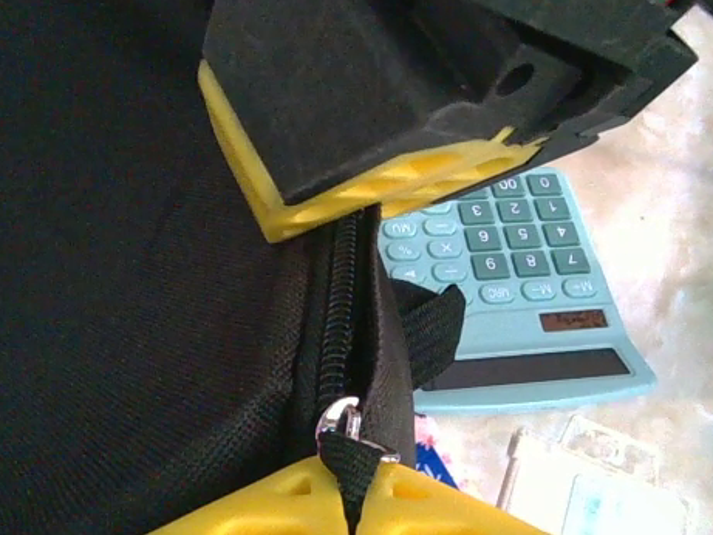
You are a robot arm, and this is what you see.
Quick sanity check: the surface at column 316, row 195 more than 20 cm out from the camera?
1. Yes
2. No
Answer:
2
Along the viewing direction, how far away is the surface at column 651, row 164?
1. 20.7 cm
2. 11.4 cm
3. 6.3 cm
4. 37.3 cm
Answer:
4
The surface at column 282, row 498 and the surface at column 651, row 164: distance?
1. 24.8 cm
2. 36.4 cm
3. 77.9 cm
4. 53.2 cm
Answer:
2
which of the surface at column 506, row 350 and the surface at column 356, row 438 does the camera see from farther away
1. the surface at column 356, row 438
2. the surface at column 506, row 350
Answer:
2
